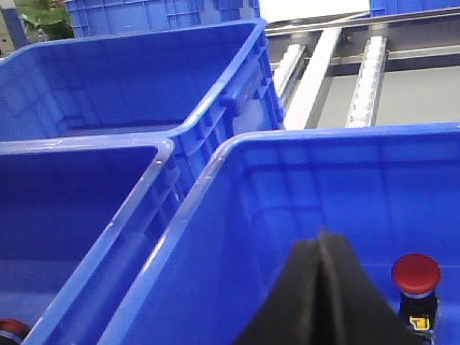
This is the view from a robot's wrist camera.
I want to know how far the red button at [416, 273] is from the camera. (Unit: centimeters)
~42.6 centimeters
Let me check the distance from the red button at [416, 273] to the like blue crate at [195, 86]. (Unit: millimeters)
~539 millimeters
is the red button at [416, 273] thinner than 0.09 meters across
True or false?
True
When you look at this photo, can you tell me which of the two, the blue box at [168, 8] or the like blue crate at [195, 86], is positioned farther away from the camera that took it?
The blue box
